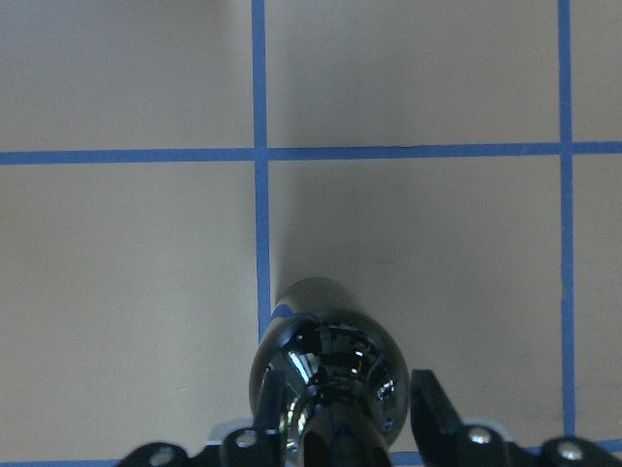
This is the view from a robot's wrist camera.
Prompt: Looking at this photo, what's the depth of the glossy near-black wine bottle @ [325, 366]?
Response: 17.8cm

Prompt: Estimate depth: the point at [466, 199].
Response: 35.3cm

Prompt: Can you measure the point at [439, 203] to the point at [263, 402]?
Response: 25.4cm

